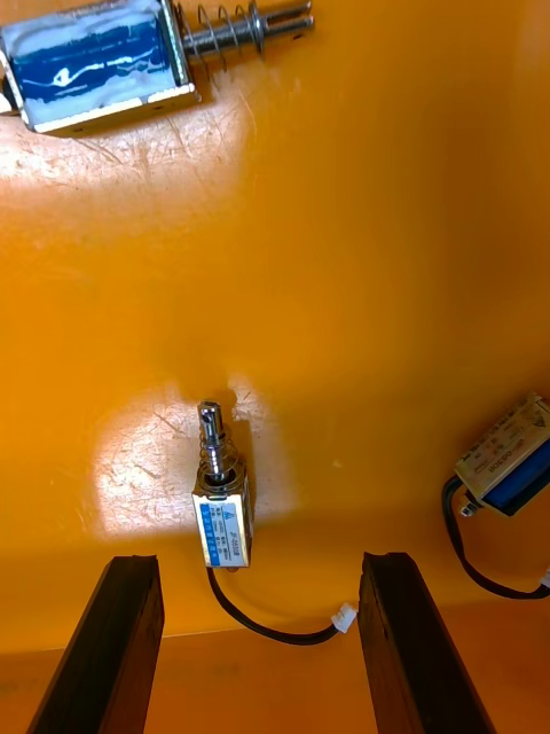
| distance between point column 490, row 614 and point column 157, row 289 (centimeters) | 15.9 |
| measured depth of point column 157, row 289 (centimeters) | 10.8 |
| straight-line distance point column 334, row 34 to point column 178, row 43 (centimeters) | 3.1 |
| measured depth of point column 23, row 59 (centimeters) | 7.4 |
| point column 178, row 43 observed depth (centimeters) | 7.4 |
